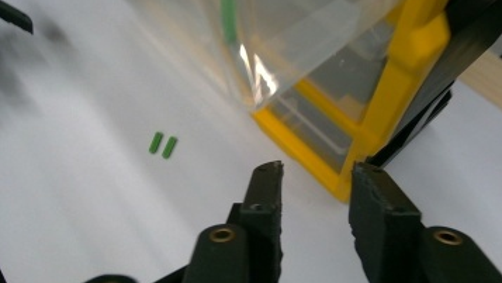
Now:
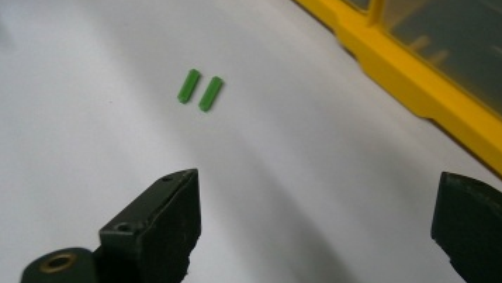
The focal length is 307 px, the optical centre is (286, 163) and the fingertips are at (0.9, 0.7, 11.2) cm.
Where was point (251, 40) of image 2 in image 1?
[194, 109]
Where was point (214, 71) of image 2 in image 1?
[171, 132]
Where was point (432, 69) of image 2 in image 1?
[292, 134]
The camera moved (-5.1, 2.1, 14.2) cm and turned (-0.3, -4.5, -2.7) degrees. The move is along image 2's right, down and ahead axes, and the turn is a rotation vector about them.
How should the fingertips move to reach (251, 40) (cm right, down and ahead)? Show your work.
Match in image 1: (194, 109)
Lens distortion: small
Without the rotation = (194, 109) rotated by (0.3, 4.5, 2.7) degrees = (222, 105)
Shift in y = 105 − 40 = 65 px
Pixels from centre = 105 − 163 = -58 px
Depth = (focal length × move down − pixels from centre × move ahead) / shift = (307 × 2.1 − (-58) × 14.2) / 65 = (644.7 − (-823.6)) / 65 = 1468.3 / 65 = 22.6 cm
Right of the camera = (x − centre x) × depth / focal length = (251 − 286) × 22.6 / 307 = -2.6 cm
Down from the camera = (y − centre y) × depth / focal length = (40 − 163) × 22.6 / 307 = -9.1 cm
Offset = (right, down, depth) − fingertips = (-2.6, -9.1, 22.6) − (0.9, 0.7, 11.2) = (-3.5, -9.8, 11.4) cm
Would the fingertips close on that exact spot? no
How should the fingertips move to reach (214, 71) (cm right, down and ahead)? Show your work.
Match in image 1: (171, 132)
Lens distortion: small
Without the rotation = (171, 132) rotated by (0.3, 4.5, 2.7) degrees = (199, 126)
Shift in y = 126 − 71 = 55 px
Pixels from centre = 126 − 163 = -37 px
Depth = (focal length × move down − pixels from centre × move ahead) / shift = (307 × 2.1 − (-37) × 14.2) / 55 = (644.7 − (-525.4)) / 55 = 1170.1 / 55 = 21.3 cm
Right of the camera = (x − centre x) × depth / focal length = (214 − 286) × 21.3 / 307 = -5.0 cm
Down from the camera = (y − centre y) × depth / focal length = (71 − 163) × 21.3 / 307 = -6.4 cm
Offset = (right, down, depth) − fingertips = (-5.0, -6.4, 21.3) − (0.9, 0.7, 11.2) = (-5.9, -7.1, 10.1) cm
Would the fingertips close on that exact spot? no
